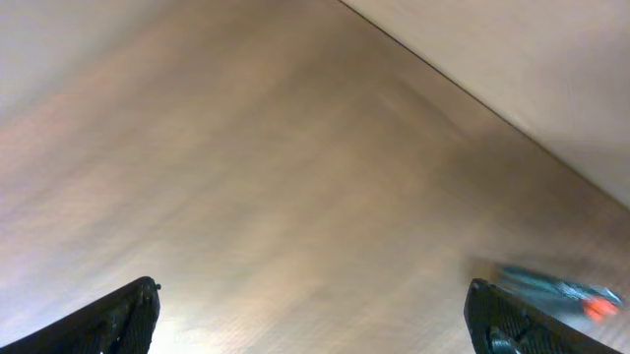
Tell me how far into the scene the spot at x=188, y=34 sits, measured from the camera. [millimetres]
386 millimetres

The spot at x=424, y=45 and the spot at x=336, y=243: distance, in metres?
0.221 metres

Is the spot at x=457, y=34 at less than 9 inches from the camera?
no

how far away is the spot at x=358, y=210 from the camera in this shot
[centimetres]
28.7 centimetres

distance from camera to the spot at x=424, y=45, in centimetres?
32.8 centimetres

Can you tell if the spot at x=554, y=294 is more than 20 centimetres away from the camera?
yes

